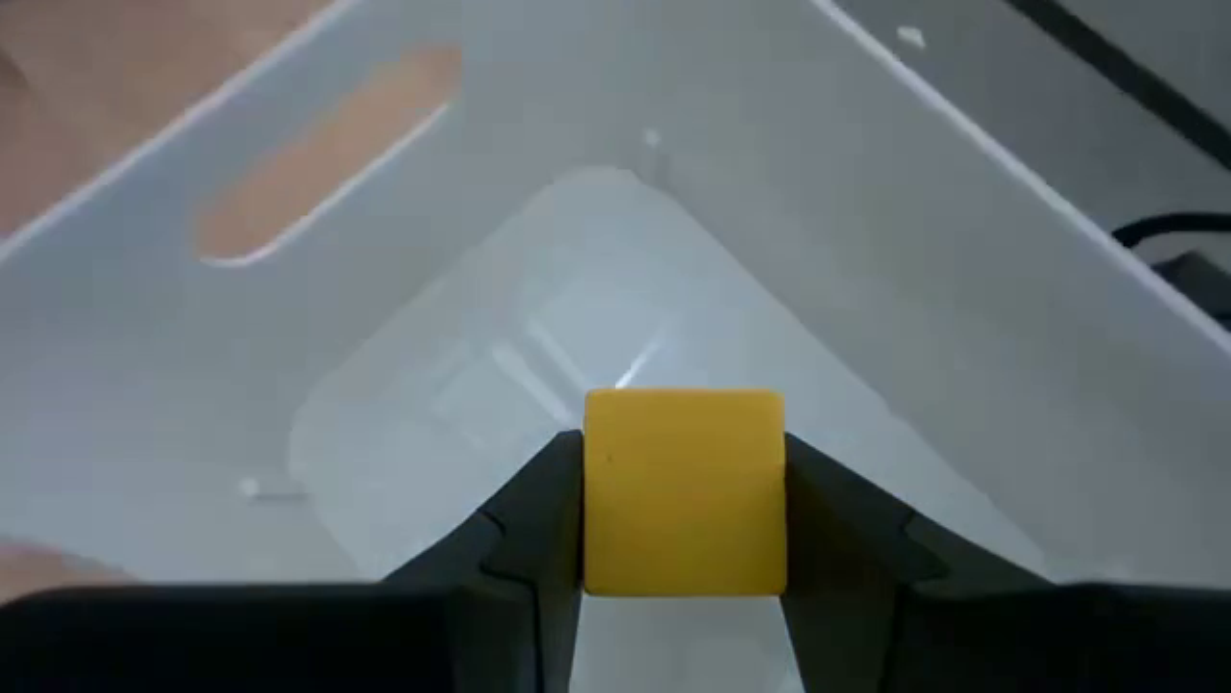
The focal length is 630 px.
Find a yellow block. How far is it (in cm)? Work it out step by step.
Location: (685, 449)
Opposite edges: (684, 389), (684, 593)
Apparent span = 593 - 389 = 204 px
Real span ≈ 2.9 cm
Distance = focal length · real span / apparent span = 630 · 2.9 / 204 = 9.0 cm
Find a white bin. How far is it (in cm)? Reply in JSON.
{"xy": [695, 203], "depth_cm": 16.5}
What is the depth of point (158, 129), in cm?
17.6
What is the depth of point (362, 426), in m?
0.156
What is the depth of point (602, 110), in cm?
17.4
